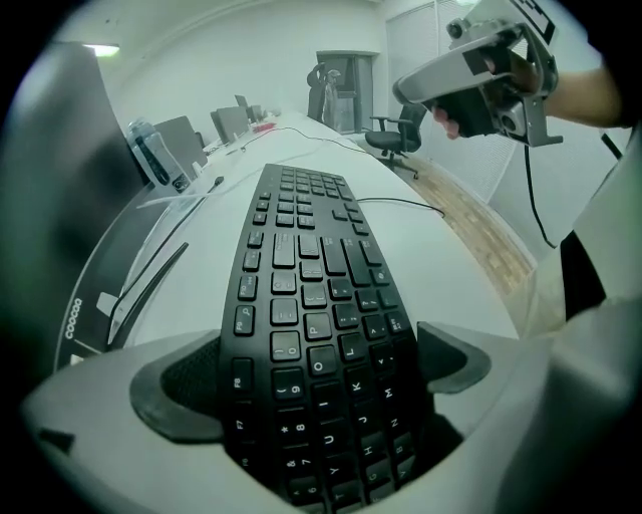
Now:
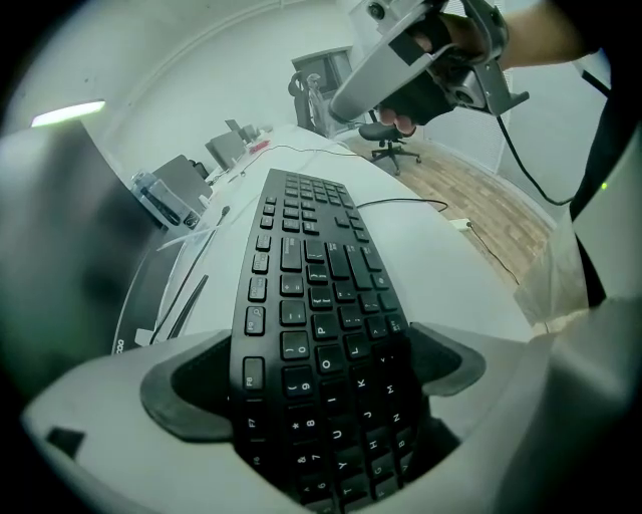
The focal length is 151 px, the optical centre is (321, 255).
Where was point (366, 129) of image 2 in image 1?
[372, 135]
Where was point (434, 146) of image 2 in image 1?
[433, 166]
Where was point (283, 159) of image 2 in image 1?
[289, 142]
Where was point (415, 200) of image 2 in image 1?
[419, 204]
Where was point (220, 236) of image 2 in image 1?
[209, 204]
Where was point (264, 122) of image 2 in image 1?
[273, 106]
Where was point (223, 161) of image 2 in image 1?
[224, 133]
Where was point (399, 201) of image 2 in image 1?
[402, 202]
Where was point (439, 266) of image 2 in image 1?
[441, 268]
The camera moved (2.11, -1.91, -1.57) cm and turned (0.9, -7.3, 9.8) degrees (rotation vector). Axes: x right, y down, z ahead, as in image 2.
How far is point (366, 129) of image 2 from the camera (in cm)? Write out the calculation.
Same point in image 1: (372, 135)
Lens distortion: too large to triangulate
Estimated depth ≈ 137.8 cm
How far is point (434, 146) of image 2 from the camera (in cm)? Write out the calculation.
Same point in image 1: (433, 166)
Lens distortion: too large to triangulate
Estimated depth ≈ 162.6 cm
